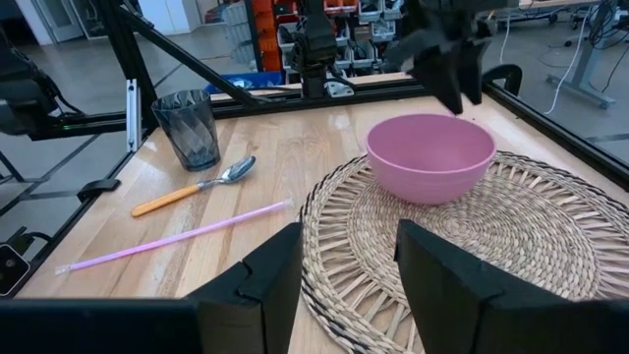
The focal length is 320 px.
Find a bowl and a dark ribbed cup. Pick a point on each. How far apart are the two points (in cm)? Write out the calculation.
Bowl: pixel (430, 150), depth ≈ 45.0 cm
Dark ribbed cup: pixel (182, 109), depth ≈ 47.1 cm
Gap across the image ≈ 36.6 cm
Depth gap = 47.1 − 45.0 = 2.1 cm
Distance = √(gap across the image² + depth gap²) = √(36.6² + 2.1²) = 36.7 cm
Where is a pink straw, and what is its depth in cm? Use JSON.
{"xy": [71, 266], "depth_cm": 37.3}
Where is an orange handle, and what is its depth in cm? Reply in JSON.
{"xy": [191, 190], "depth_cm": 47.4}
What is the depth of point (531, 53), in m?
3.554
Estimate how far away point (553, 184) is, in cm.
40.6
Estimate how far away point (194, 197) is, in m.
0.469
